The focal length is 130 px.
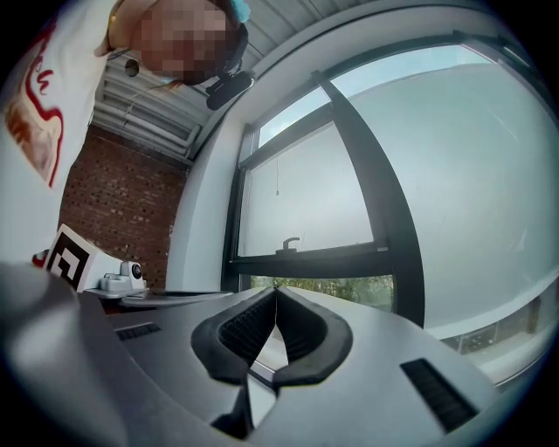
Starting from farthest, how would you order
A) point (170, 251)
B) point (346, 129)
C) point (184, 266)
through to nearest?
point (170, 251), point (184, 266), point (346, 129)

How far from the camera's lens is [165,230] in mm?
1387

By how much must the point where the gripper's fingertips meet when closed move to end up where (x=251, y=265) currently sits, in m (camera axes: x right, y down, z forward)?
(-0.148, 0.205, 0.606)

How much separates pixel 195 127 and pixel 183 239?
1.766 m

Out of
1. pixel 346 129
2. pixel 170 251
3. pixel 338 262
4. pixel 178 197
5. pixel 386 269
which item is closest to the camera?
pixel 386 269

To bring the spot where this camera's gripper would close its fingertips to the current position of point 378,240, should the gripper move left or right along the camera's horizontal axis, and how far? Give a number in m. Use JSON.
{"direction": "right", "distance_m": 0.317}

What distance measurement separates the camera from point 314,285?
1.789 feet

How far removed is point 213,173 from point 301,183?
27.04 inches

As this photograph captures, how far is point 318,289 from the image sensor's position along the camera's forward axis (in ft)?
1.734

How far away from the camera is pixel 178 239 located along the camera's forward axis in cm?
95.7

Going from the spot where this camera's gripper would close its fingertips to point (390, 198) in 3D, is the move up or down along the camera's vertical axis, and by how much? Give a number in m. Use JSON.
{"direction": "up", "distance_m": 0.119}

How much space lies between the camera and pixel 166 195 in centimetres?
146.4

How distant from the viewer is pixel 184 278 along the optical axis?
62.6 centimetres

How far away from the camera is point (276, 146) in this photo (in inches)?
34.46

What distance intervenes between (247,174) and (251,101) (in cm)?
86.5

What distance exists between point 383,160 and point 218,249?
99.0 centimetres

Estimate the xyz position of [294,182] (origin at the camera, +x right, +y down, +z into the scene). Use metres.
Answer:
(0.090, -0.212, 0.710)

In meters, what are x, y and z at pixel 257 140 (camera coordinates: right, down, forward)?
(-0.219, -0.828, 1.229)

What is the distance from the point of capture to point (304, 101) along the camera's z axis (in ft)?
3.013

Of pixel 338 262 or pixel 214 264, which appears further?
pixel 214 264

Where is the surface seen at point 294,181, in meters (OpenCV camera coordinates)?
(0.091, -0.218, 0.712)

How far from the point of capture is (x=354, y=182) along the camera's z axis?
1.612 ft

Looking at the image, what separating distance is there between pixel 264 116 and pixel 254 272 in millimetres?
1563

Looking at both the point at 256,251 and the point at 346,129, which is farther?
the point at 256,251

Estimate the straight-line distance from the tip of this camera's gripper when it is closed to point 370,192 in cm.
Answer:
44.5

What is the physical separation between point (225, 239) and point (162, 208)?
1308 millimetres

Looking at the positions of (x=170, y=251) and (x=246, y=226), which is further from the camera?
(x=170, y=251)
